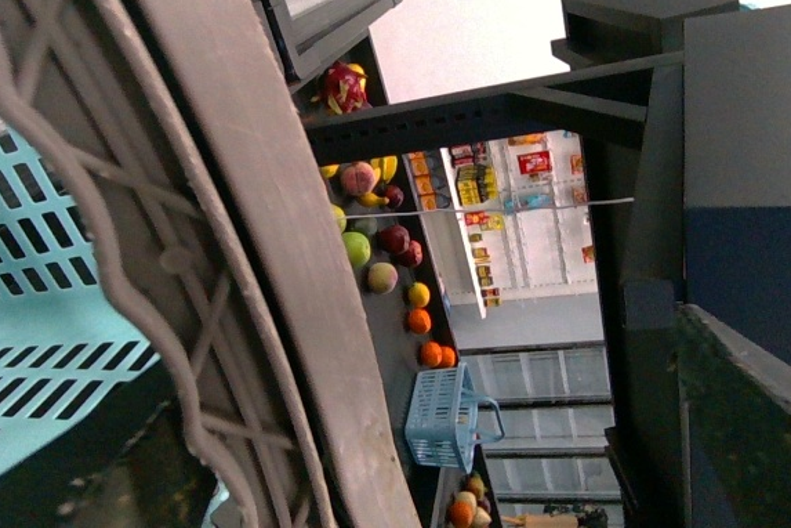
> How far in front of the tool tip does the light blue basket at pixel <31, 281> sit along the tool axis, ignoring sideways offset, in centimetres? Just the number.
15.9
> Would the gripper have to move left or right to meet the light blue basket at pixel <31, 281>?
left
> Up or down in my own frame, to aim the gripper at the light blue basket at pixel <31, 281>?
down
